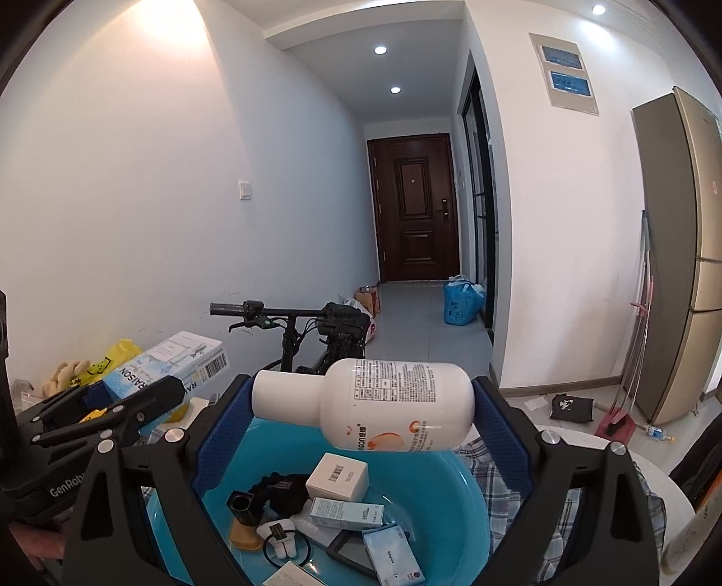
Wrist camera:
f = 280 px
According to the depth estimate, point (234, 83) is ninety-six centimetres from the camera.
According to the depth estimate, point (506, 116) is ninety-nine centimetres from the camera.
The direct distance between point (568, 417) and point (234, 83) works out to two hundred forty-five centimetres.
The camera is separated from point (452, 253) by three hundred eighty-five centimetres.
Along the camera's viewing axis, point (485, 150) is one hundred eighty-seven centimetres out.
